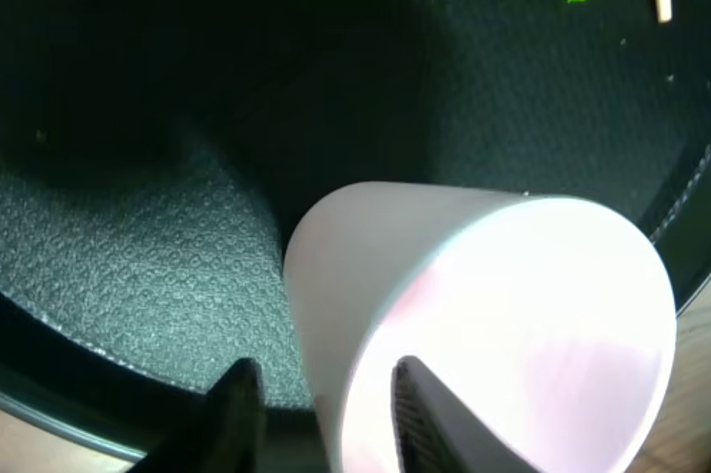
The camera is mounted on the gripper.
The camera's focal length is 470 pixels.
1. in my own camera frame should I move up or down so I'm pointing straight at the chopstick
up
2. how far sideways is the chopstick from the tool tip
right by 129 mm
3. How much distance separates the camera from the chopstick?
about 176 mm
